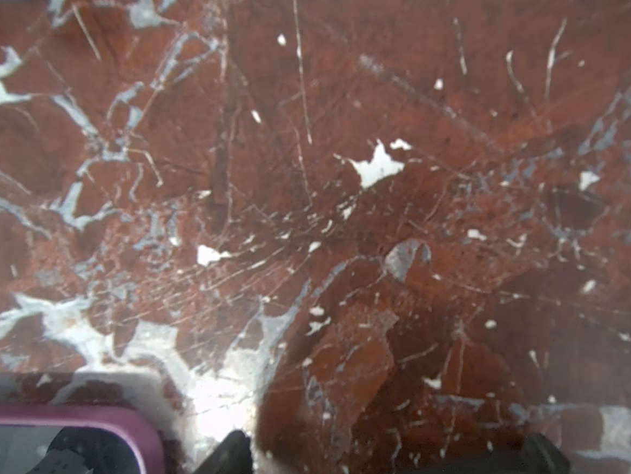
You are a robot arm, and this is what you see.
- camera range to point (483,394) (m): 0.09
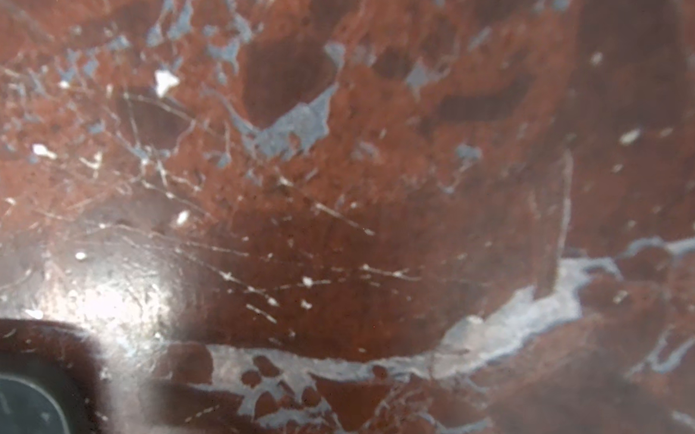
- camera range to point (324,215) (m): 0.08
